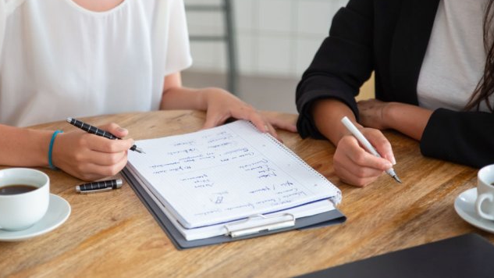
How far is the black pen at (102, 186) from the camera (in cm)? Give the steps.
Edge pixels: (75, 189), (122, 183)
Physical size parallel to the image plane ≈ 8.3 cm
Size in the image = √((122 − 75)² + (189 − 183)²) = 47 px
Focal length ≈ 740 px
Depth = focal length × physical size / size in the image = 740 × 8.3 / 47 = 130.7 cm
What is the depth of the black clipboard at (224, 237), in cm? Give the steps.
Edge pixels: (124, 178), (346, 217)
Physical size parallel to the image plane ≈ 35.2 cm
Size in the image = √((346 − 124)² + (217 − 178)²) = 225 px
Depth = focal length × physical size / size in the image = 740 × 35.2 / 225 = 115.8 cm
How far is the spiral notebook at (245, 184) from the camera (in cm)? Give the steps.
Edge pixels: (124, 169), (340, 215)
Physical size parallel to the image plane ≈ 37.8 cm
Size in the image = √((340 − 124)² + (215 − 169)²) = 221 px
Depth = focal length × physical size / size in the image = 740 × 37.8 / 221 = 126.6 cm
